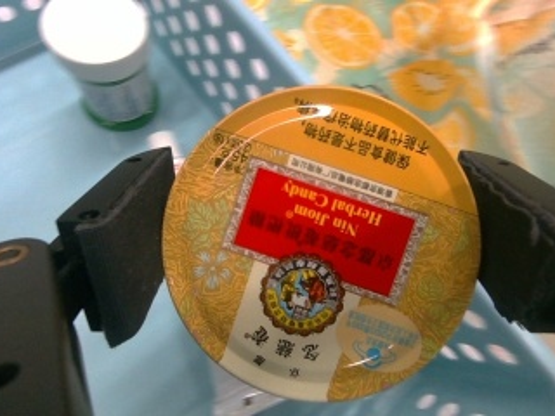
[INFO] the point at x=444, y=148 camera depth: 0.07 m
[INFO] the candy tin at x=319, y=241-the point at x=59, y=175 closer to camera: The candy tin at x=319, y=241
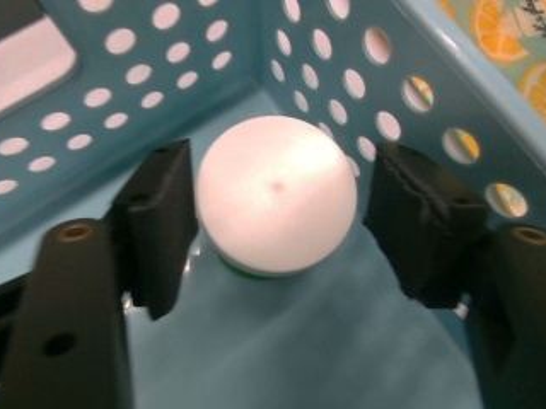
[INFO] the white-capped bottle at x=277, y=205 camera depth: 0.09 m
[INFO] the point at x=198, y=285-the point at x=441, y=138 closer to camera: The point at x=441, y=138
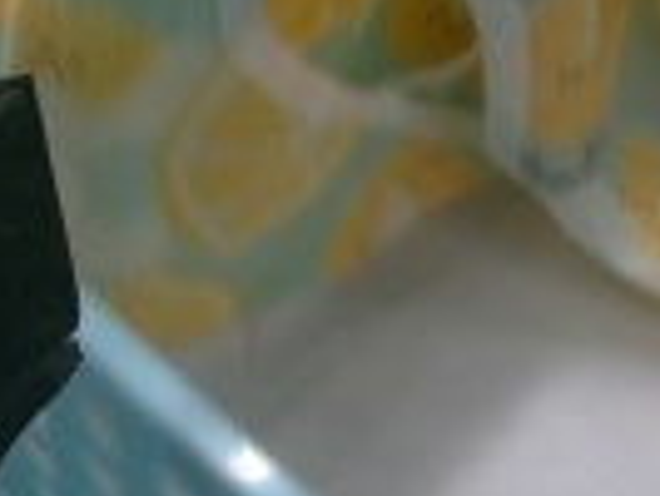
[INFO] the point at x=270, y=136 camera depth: 0.19 m
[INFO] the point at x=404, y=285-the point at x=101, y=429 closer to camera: The point at x=101, y=429
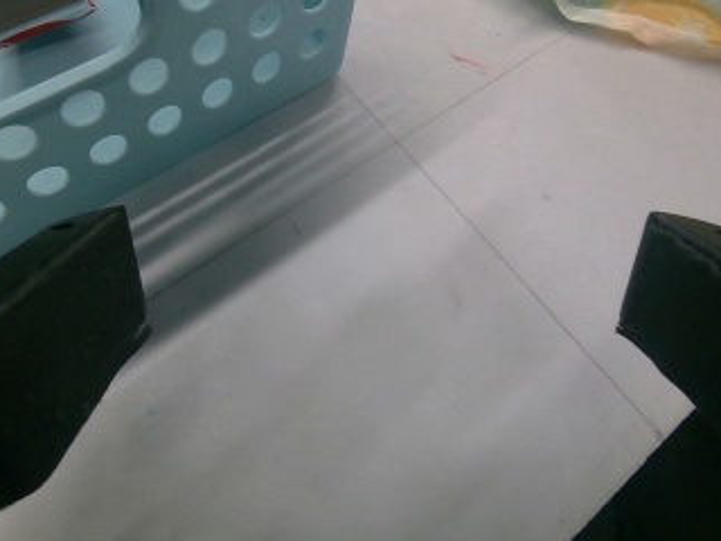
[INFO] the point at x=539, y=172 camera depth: 0.15 m
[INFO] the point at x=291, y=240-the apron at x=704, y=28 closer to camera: The point at x=291, y=240
